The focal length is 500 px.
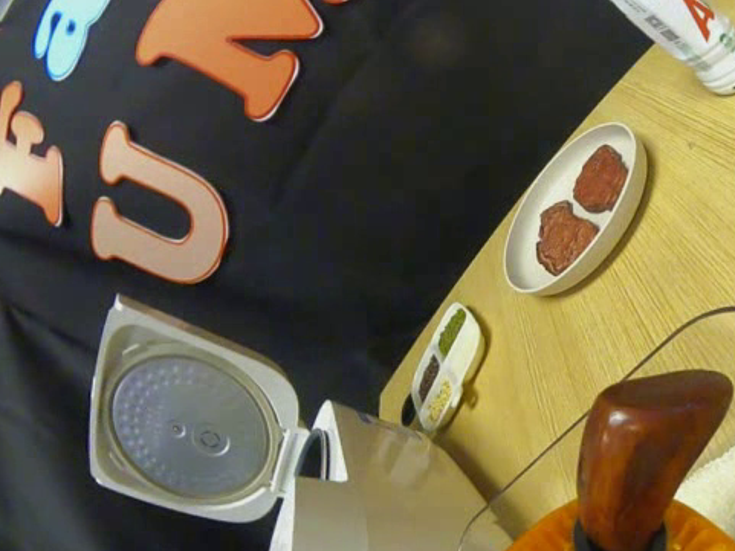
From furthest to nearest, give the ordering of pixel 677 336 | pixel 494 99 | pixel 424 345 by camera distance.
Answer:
pixel 424 345 → pixel 494 99 → pixel 677 336

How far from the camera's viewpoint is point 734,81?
29.0cm

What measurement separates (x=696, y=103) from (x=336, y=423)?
478 mm

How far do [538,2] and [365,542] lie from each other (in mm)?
716

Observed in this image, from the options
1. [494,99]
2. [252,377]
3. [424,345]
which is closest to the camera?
[252,377]

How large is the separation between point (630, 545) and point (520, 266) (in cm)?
45.2

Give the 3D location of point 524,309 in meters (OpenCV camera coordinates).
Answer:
(0.171, 0.042, 0.511)

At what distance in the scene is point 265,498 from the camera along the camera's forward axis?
20.25 inches

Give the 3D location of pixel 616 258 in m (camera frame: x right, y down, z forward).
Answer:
(0.216, -0.018, 0.385)

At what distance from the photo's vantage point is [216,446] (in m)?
0.493

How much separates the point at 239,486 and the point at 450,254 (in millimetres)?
549

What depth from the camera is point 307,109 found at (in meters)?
0.711

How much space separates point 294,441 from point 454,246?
1.563 feet

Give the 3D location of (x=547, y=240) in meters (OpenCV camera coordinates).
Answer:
(0.191, -0.043, 0.493)

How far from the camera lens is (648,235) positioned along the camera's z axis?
35.4 centimetres

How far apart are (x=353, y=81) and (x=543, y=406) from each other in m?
0.562

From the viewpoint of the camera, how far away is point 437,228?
2.669 feet

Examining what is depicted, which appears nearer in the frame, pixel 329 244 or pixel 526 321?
pixel 526 321

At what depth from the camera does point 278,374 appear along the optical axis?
492 millimetres

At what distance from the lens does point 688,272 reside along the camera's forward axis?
28.9cm

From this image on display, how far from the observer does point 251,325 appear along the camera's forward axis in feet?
3.278

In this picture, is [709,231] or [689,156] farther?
[689,156]

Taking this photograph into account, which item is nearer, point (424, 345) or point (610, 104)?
point (610, 104)
